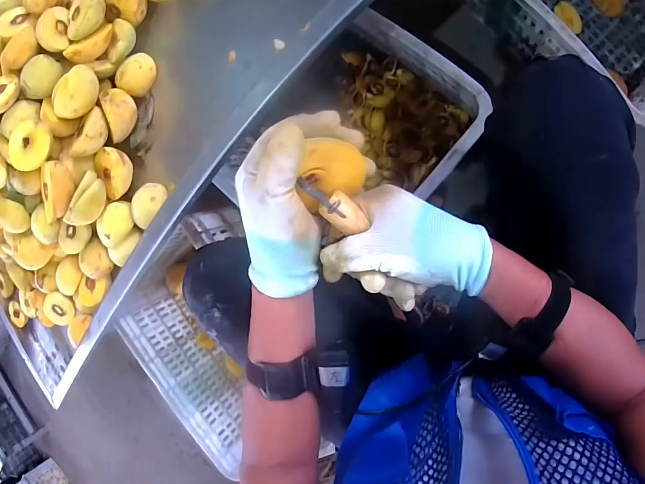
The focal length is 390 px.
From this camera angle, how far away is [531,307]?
272 millimetres

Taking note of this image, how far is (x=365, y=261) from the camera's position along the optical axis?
0.959ft

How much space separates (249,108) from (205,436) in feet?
2.381

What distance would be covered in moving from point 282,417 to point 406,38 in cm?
46.5

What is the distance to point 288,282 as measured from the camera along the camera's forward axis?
12.22 inches

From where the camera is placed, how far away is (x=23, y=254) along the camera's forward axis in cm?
50.1

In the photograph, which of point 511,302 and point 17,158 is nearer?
point 511,302

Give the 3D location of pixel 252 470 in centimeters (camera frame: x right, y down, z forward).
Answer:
(-6.5, 21.8, 32.7)

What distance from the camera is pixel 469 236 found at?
27.8cm

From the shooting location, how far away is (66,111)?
1.348 feet

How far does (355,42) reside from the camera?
28.62 inches

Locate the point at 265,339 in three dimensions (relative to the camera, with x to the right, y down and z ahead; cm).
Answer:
(-4.9, 8.4, 32.9)

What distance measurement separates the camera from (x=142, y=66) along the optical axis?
45.4 cm

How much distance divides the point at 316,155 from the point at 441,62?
274mm

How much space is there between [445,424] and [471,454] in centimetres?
4.8

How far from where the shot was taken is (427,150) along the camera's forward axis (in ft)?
2.228

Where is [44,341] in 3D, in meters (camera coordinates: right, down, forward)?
(-0.661, 0.222, 0.743)

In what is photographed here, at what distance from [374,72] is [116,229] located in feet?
1.818

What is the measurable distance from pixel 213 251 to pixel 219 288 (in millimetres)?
48
